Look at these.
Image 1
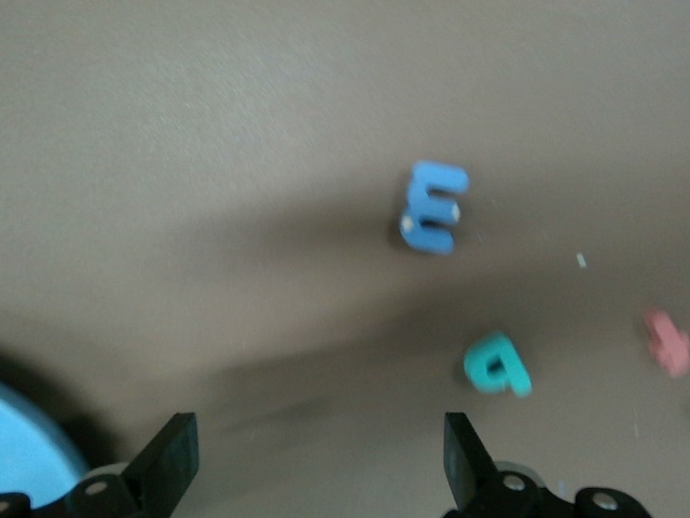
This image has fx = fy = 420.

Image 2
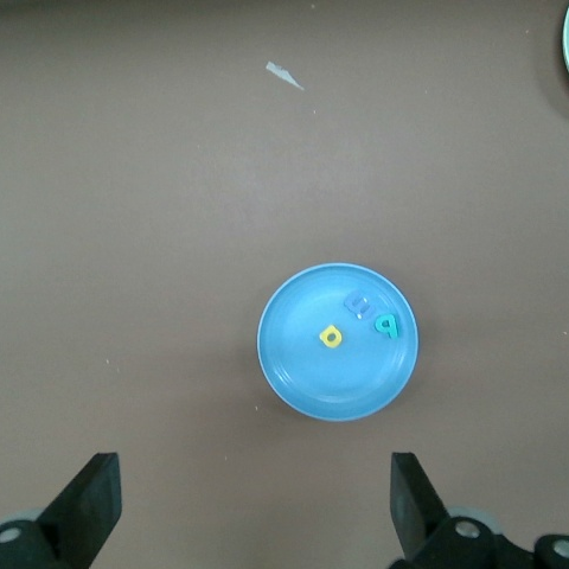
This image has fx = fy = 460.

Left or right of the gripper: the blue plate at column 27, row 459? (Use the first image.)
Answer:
left
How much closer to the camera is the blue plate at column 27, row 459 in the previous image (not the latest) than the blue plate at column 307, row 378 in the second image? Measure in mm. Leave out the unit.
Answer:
394
